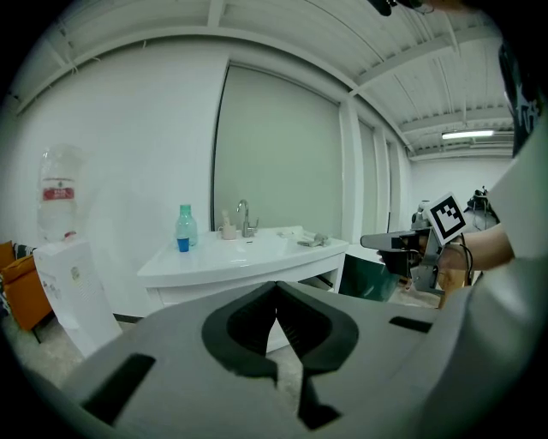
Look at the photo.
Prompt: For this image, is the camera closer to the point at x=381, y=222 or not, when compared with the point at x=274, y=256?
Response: Nope

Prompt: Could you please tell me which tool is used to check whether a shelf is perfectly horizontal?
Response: A spirit level

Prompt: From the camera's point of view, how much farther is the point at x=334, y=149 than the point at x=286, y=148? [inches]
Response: 11.2 in

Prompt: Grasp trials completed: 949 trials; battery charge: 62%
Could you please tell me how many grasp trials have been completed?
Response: 949 trials

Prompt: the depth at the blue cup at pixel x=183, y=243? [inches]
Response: 22.8 in

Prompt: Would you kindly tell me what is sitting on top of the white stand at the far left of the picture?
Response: It is a large clear water jug with a red label.

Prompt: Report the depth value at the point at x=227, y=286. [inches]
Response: 17.0 in

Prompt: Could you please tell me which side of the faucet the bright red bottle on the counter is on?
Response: It's on the left, but it's teal-green, not red.

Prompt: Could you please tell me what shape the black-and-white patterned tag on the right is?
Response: The patterned tag is square.

